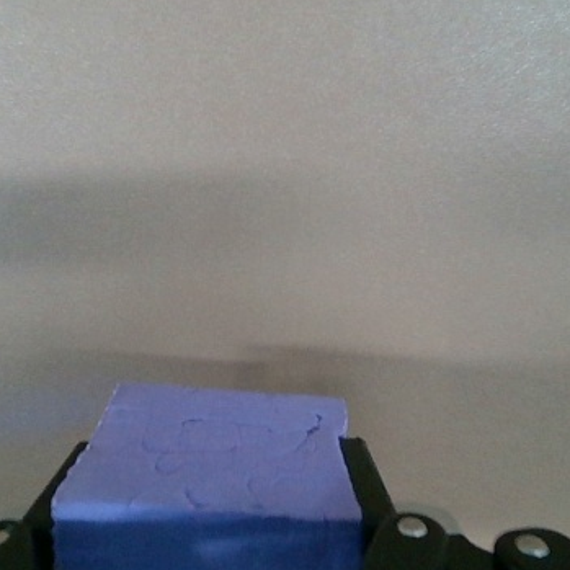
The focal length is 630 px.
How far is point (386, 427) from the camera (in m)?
0.224
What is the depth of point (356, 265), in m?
0.214
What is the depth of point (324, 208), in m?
0.212
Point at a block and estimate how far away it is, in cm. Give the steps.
Pixel: (206, 503)
Endpoints: (53, 503), (356, 503)
Apparent span = 356 - 53 = 303 px
True span ≈ 5.8 cm
Depth = focal length × true span / apparent span = 630 × 5.8 / 303 = 12.1 cm
